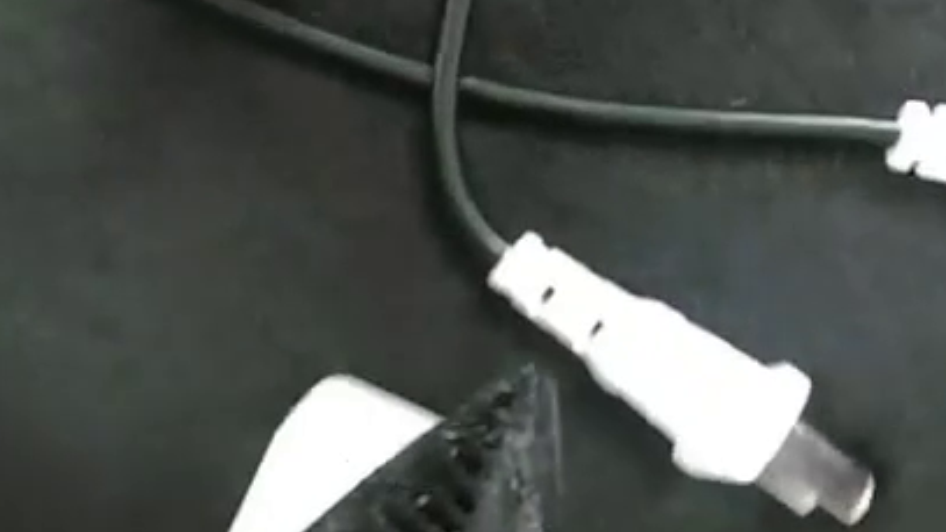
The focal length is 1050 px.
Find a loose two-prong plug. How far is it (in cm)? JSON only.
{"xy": [670, 382], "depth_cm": 13.2}
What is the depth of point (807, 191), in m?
0.143
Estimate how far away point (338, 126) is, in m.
0.136
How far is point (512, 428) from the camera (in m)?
0.120
